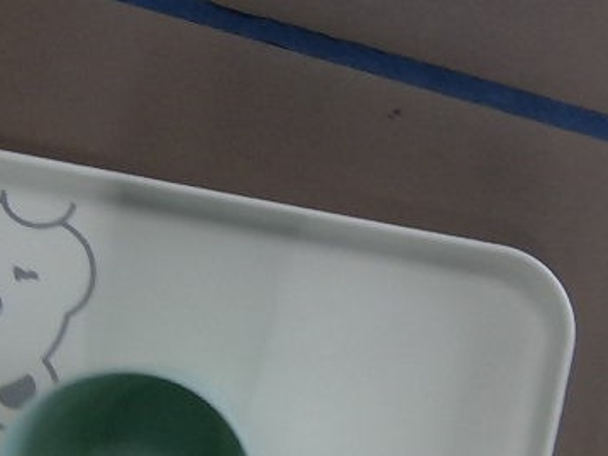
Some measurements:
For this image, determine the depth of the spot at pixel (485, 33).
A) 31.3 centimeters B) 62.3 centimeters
A)

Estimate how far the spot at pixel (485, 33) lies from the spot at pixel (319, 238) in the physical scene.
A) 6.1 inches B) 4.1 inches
B)

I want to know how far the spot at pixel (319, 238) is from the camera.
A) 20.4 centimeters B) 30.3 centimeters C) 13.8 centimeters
B)

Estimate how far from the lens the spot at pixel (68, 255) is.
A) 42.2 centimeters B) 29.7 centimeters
B)

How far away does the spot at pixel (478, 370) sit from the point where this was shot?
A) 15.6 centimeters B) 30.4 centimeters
B)

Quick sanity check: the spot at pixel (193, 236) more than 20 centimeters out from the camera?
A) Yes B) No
A)

